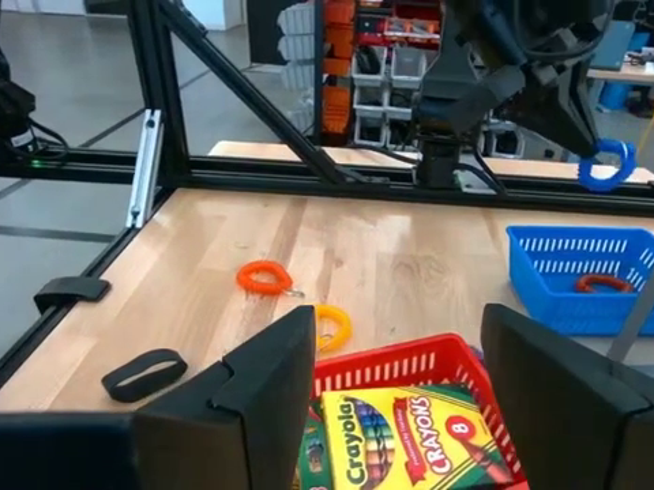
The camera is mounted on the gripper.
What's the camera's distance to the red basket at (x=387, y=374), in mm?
302

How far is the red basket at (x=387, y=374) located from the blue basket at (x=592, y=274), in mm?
286

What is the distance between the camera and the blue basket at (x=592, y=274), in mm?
448

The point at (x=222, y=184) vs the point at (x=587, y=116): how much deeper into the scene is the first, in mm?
275

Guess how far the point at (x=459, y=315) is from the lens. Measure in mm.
409

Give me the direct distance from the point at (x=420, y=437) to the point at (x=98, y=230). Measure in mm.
2134

